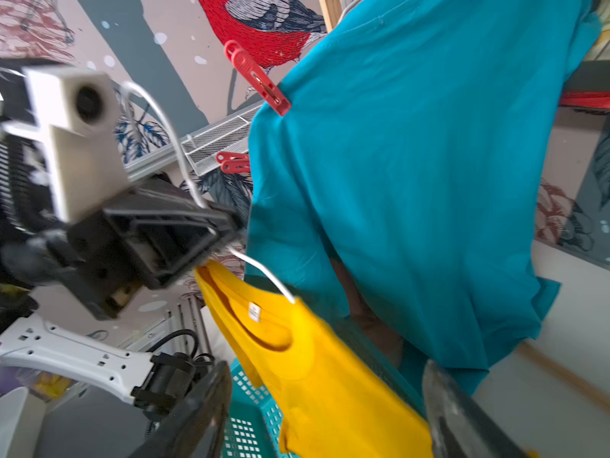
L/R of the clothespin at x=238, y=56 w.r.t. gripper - left
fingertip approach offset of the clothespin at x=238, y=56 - 134 mm
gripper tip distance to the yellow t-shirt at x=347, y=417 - 89 mm
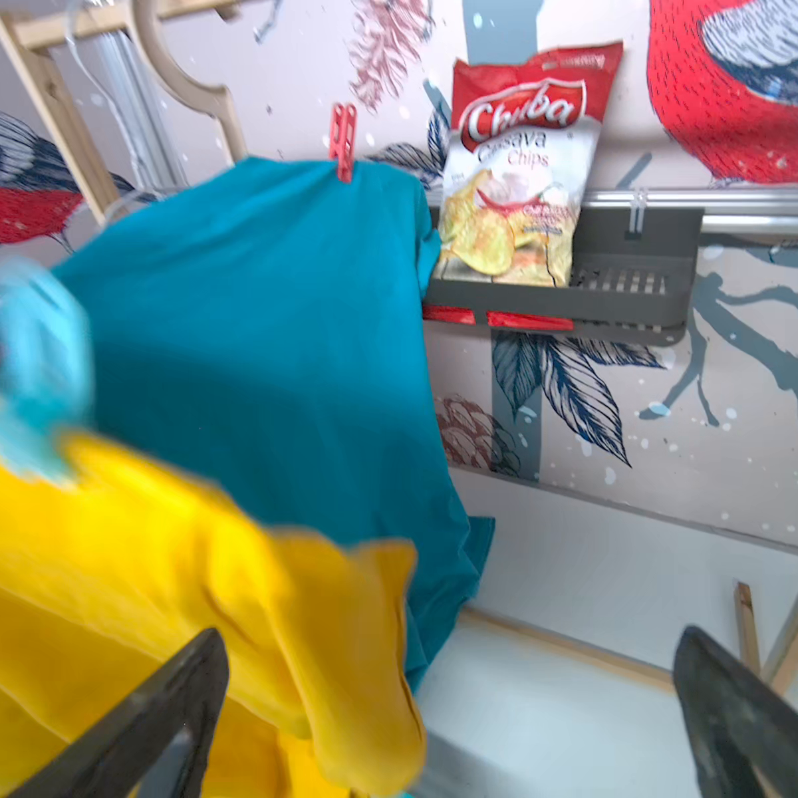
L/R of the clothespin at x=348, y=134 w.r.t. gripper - left
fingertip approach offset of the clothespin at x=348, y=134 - 372 mm
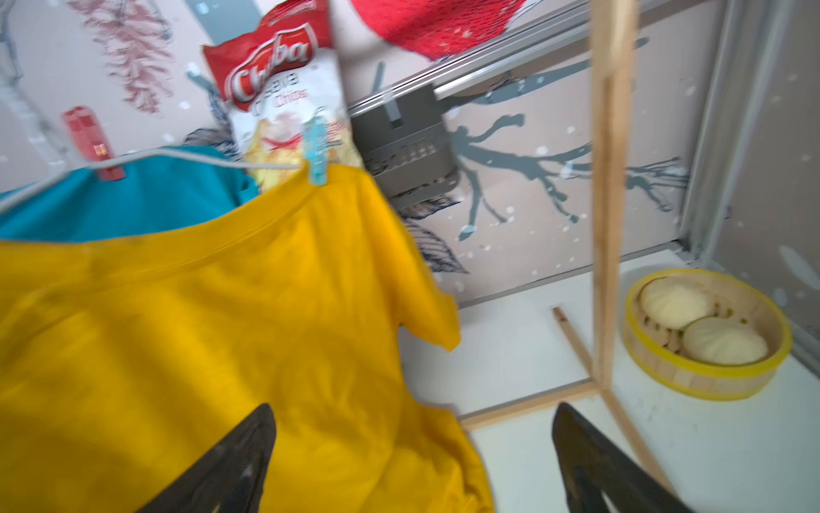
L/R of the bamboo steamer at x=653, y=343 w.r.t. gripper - right
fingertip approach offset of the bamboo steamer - 236 mm
